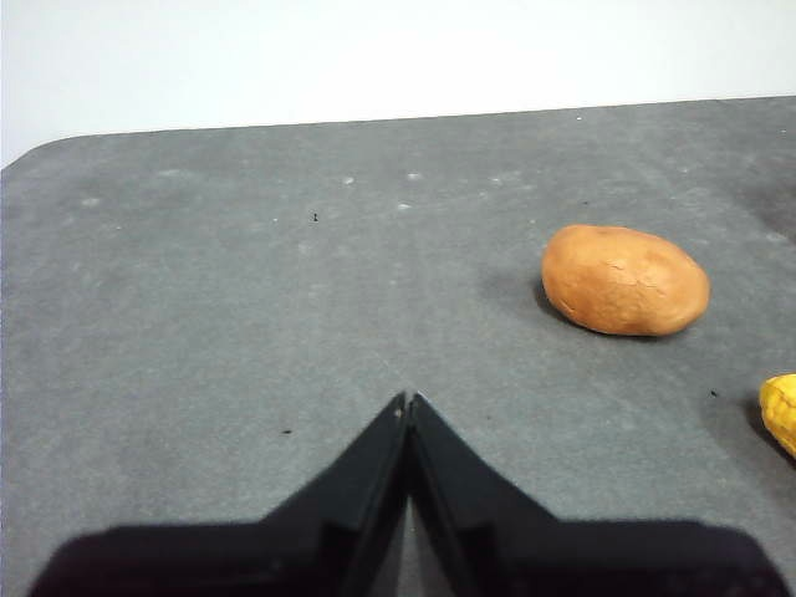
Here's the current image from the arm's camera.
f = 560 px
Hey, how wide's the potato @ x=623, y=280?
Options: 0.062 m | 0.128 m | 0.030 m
0.062 m
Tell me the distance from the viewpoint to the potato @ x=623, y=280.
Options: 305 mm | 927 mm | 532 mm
305 mm
